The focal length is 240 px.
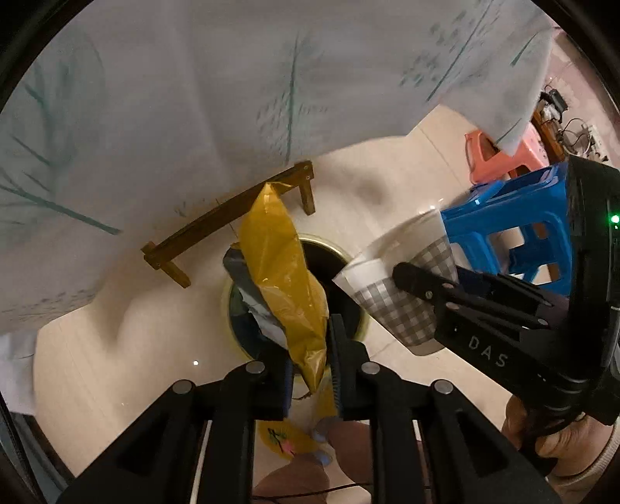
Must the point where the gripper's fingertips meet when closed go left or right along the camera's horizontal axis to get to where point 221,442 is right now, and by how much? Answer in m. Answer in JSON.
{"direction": "left", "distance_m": 0.021}

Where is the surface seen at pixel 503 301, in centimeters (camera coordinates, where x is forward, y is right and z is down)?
(12.4, 13.7, 2.8)

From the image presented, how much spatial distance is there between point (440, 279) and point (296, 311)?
0.282 feet

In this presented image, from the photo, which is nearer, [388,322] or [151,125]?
[151,125]

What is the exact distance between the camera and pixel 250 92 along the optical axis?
0.258ft

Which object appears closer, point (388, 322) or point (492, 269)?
point (388, 322)

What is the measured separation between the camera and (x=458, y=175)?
758 millimetres

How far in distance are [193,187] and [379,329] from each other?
61.2 centimetres

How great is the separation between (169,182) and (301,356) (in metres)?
0.104

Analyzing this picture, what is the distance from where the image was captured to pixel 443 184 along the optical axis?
73.6cm

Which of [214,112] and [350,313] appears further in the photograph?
[350,313]

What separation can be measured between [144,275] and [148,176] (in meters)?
0.621

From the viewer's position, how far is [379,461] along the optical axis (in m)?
0.039

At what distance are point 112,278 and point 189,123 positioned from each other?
72.5cm

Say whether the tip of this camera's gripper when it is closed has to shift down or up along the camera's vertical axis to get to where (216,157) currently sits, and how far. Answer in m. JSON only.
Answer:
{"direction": "up", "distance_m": 0.089}

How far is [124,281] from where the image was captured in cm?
54.8

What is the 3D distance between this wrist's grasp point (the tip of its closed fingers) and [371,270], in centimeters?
6.0

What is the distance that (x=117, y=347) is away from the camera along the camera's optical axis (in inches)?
20.21

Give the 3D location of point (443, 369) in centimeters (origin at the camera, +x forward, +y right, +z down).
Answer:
(63.7, 44.2, 35.2)

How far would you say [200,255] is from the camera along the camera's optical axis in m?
0.593

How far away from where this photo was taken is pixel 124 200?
87 millimetres

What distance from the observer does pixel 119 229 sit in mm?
104

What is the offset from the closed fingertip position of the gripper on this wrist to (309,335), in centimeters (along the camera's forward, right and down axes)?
(-4.7, 0.0, -0.8)

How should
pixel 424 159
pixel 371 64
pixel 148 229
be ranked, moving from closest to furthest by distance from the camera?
pixel 371 64
pixel 148 229
pixel 424 159

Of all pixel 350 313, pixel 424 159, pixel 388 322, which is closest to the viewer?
pixel 388 322

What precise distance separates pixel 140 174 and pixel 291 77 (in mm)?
79

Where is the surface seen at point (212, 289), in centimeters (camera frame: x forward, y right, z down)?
(58.7, -25.1, 7.1)
